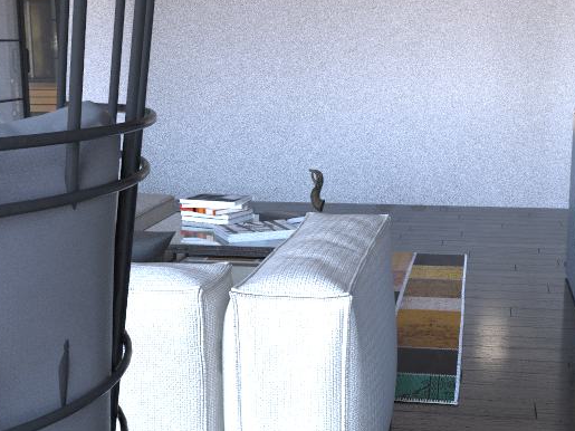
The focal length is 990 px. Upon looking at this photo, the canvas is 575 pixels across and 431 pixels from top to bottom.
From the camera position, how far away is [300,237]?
267cm

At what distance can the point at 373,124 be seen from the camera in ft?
23.6

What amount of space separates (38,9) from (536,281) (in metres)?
4.51

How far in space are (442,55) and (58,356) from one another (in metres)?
6.34

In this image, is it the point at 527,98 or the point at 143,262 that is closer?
the point at 143,262

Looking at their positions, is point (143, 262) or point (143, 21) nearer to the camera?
point (143, 21)

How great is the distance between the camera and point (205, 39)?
7.33m

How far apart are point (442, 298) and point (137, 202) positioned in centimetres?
166

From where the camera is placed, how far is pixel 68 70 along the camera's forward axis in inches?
298

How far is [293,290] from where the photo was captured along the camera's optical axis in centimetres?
210

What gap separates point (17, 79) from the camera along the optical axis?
6.48 metres

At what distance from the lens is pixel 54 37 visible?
7.57m

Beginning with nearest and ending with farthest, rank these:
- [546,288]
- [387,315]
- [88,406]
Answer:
[88,406] < [387,315] < [546,288]

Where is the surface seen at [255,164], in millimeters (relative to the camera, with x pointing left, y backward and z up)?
(242, -7416, 377)

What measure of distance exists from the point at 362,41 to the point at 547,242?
2144 millimetres

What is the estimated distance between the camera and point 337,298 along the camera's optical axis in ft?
6.77

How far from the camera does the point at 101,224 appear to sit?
961mm

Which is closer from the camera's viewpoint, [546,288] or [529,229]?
[546,288]

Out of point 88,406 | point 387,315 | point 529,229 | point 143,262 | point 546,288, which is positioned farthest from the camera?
point 529,229

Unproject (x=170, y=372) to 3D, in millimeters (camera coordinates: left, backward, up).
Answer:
(258, -2165, -345)

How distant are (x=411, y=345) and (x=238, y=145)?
3.82 m

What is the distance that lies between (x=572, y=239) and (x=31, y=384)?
410cm

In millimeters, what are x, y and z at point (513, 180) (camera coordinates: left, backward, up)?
(-1606, -7074, 249)
